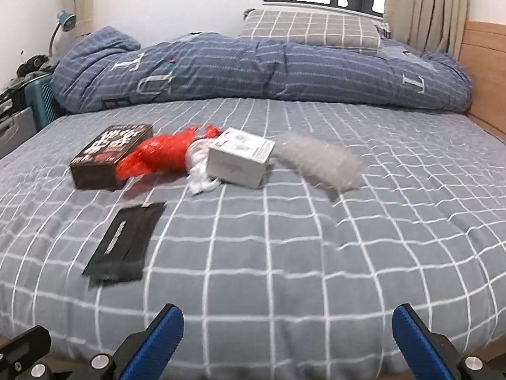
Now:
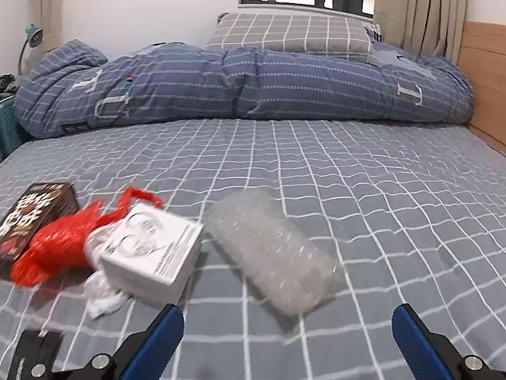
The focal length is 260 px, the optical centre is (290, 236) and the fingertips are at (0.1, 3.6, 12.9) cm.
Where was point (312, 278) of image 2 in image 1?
[346, 170]
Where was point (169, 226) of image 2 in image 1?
[254, 140]
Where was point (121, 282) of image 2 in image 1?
[219, 170]
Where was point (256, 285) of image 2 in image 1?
[312, 174]
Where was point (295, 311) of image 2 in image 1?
[336, 186]
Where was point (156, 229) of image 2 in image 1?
[246, 140]
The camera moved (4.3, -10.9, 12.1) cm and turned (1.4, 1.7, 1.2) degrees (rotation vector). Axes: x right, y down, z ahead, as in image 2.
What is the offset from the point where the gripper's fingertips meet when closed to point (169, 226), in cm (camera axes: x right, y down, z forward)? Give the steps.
Same point in image 1: (254, 140)
Lens distortion: too large to triangulate
Estimated depth ≈ 20.5 cm
Right of the camera ≈ -10.3 cm
Down from the camera ≈ -0.8 cm
Offset = (right, down, depth) − fingertips = (-10.3, -0.8, 20.5) − (0.1, 3.6, 12.9) = (-10.4, -4.4, 7.6) cm
Between the fingers? no
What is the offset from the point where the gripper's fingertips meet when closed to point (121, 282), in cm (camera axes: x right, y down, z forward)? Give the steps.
Same point in image 1: (219, 170)
Lens distortion: too large to triangulate
Estimated depth ≈ 17.8 cm
Right of the camera ≈ -13.8 cm
Down from the camera ≈ 3.8 cm
Offset = (right, down, depth) − fingertips = (-13.8, 3.8, 17.8) − (0.1, 3.6, 12.9) = (-13.9, 0.2, 4.9) cm
Between the fingers? no
